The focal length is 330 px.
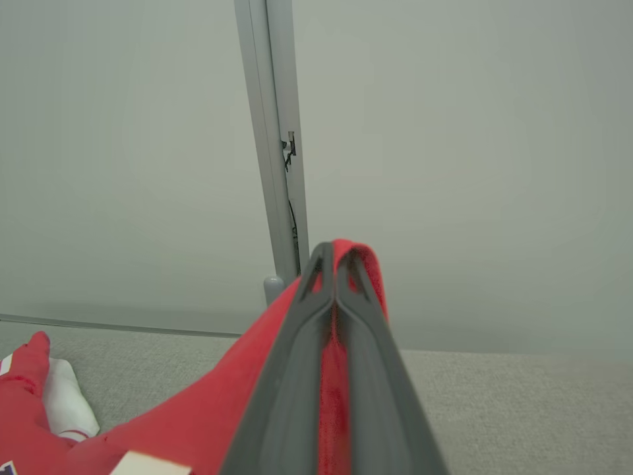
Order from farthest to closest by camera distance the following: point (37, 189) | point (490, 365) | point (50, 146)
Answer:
point (37, 189), point (50, 146), point (490, 365)

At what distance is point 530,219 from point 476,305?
0.175 m

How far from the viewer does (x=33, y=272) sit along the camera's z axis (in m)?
0.671

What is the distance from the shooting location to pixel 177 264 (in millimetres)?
595

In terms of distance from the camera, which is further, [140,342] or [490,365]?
[140,342]

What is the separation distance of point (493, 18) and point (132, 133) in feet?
1.624

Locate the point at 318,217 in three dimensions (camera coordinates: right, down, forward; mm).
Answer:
(3, -32, 504)

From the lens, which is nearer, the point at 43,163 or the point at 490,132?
the point at 490,132

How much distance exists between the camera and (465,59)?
0.362m

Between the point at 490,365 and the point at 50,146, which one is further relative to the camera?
the point at 50,146

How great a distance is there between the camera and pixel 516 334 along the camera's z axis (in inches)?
21.85

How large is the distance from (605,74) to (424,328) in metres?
0.456

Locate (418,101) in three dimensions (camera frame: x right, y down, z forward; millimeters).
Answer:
(128, -171, 395)

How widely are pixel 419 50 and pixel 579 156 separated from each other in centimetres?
24.9

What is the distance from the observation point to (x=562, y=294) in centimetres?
49.7

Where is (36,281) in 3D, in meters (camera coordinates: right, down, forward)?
(-0.574, 0.090, 0.682)

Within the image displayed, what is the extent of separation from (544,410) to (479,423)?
60 millimetres

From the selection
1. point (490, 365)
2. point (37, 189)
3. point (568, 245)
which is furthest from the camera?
point (37, 189)

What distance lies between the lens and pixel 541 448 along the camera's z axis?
0.221 metres

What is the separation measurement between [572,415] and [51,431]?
410mm

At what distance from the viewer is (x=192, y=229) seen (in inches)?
21.73

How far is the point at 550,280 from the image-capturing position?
1.599 ft

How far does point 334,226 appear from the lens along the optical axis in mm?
508
